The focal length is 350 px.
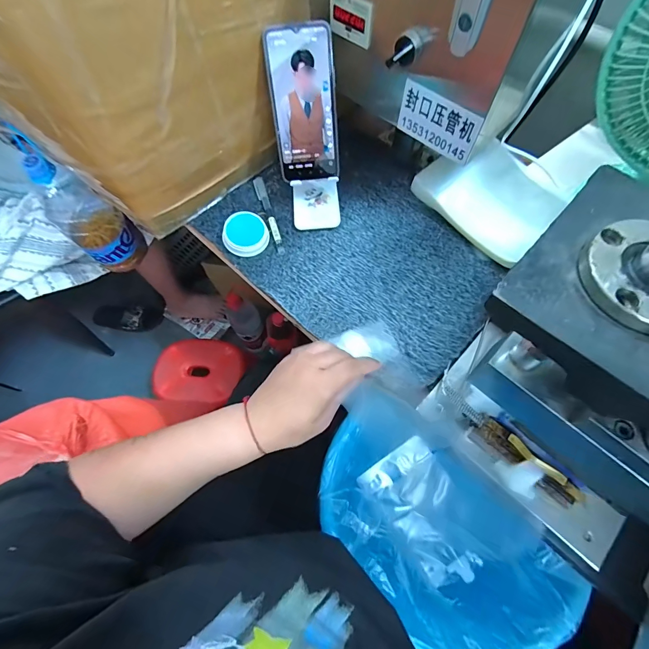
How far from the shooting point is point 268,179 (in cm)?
54.6

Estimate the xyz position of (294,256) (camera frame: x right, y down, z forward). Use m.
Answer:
(-0.041, -0.095, 0.488)

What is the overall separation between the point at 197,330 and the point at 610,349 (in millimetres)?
1125

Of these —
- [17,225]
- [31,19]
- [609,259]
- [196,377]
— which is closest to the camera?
[609,259]

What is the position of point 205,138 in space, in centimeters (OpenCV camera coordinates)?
(-14.8, -23.0, 43.3)

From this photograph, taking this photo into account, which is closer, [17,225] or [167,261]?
[17,225]

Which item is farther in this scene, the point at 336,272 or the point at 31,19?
the point at 336,272

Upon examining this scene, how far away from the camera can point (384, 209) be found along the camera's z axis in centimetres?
52.2

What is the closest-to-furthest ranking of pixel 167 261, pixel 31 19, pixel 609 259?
pixel 609 259
pixel 31 19
pixel 167 261

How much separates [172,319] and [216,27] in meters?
0.938

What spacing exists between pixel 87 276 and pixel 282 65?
0.696 metres

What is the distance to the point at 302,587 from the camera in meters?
0.343

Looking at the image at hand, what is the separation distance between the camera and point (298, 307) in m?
0.455

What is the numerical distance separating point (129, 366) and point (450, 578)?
105.6 centimetres

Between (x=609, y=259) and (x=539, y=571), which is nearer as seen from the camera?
(x=609, y=259)

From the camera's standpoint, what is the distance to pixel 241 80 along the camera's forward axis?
41.0 centimetres

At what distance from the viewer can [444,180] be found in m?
0.497

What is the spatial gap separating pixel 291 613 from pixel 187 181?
50.0 cm

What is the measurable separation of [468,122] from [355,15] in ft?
0.551

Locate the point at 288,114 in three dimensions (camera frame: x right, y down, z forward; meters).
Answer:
(-0.044, -0.259, 0.431)

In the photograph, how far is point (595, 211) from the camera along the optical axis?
17.0cm

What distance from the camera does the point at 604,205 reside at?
0.172 meters

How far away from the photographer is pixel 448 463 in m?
0.545
